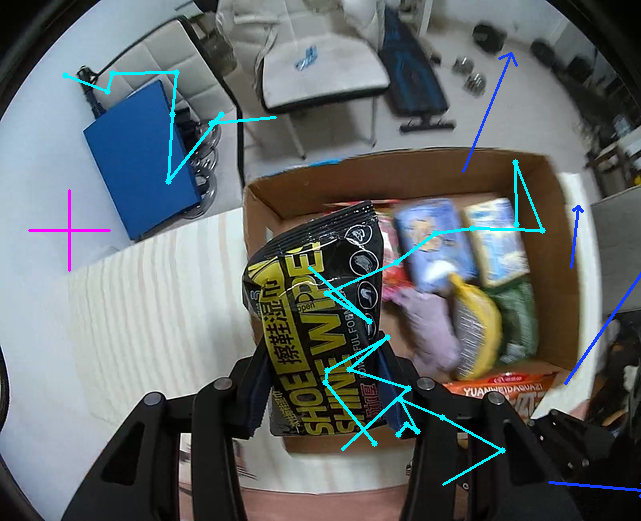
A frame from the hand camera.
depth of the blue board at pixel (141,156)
That's 0.488 m.

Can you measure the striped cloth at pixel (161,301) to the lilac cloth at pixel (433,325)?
It comes to 0.413 m.

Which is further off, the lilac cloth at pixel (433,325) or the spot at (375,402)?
That's the lilac cloth at pixel (433,325).

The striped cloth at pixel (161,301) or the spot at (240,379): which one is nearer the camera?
The spot at (240,379), it seems.

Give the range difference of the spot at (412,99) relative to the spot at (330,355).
0.735 m farther.

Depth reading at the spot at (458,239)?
The spot at (458,239) sits about 0.261 m away.

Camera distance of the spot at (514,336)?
Maybe 0.231 m.

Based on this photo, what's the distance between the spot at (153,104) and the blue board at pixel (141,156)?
It comes to 0.152 m.

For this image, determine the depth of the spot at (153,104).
0.421 m, roughly.

